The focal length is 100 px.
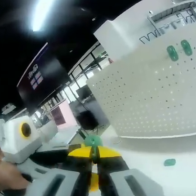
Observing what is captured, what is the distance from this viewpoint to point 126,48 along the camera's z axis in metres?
2.28

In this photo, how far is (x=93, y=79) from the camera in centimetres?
43.0

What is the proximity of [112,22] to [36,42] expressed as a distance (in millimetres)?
2247

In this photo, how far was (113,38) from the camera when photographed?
2.33 meters

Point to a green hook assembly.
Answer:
[93, 141]

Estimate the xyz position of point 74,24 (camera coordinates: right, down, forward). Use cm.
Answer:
(-56.3, -191.5, 186.6)

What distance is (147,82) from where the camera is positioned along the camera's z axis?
280 mm

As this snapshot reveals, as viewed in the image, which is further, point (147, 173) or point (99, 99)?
point (99, 99)

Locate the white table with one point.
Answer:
(195, 149)

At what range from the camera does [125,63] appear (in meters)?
0.30

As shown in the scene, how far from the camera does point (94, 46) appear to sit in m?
3.58

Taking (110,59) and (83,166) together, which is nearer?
(83,166)

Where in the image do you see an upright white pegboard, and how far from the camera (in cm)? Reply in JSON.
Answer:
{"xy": [159, 94], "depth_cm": 26.8}

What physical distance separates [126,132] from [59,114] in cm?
58.2

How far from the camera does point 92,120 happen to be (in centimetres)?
265.8

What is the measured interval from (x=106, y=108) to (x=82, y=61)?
455.8 cm

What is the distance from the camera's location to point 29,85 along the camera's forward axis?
0.65 metres

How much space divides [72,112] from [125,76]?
50.4cm

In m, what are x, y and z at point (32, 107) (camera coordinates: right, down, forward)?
(-0.601, 0.079, 0.718)

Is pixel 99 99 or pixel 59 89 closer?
pixel 99 99
